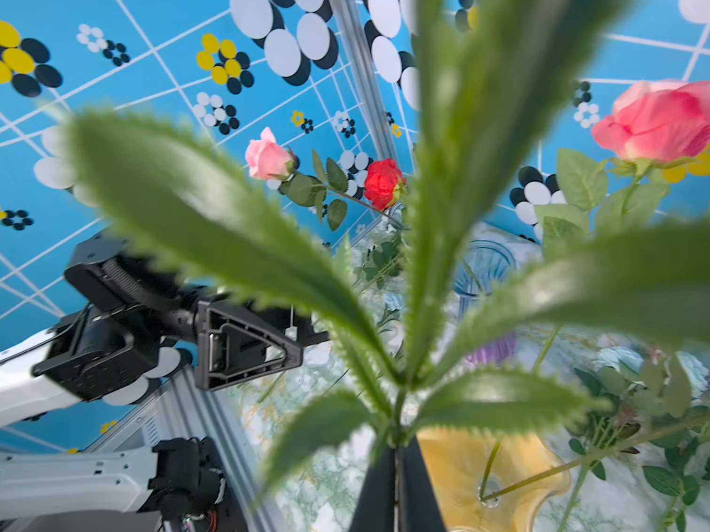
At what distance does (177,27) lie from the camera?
1.881 feet

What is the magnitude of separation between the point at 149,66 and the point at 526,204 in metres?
0.741

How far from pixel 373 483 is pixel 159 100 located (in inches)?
28.12

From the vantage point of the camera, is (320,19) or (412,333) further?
(320,19)

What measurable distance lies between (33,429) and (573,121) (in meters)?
1.107

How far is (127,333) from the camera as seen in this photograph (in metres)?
0.320

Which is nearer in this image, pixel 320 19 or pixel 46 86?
pixel 46 86

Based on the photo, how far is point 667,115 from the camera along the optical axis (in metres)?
0.193

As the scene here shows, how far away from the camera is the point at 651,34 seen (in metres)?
0.339

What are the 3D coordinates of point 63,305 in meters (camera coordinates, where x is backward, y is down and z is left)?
(-0.648, 0.069, 0.541)

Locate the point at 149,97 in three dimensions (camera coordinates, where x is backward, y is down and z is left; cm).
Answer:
(-59.2, -27.7, 35.7)

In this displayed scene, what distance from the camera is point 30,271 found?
0.600 m

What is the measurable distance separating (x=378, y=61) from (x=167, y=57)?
1.346ft

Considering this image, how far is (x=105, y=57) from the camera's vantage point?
543 millimetres

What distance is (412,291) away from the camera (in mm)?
94

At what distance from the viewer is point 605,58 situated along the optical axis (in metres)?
0.386

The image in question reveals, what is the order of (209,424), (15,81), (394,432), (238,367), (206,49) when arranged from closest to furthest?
1. (394,432)
2. (238,367)
3. (15,81)
4. (206,49)
5. (209,424)

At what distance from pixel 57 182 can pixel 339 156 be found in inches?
22.00

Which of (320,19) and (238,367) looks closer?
(238,367)

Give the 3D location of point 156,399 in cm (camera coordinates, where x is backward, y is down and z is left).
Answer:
(-76.4, 28.3, 44.6)

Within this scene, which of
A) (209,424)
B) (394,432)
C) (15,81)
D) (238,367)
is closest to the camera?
(394,432)

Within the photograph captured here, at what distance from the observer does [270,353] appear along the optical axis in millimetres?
254

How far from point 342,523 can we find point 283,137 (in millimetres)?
781
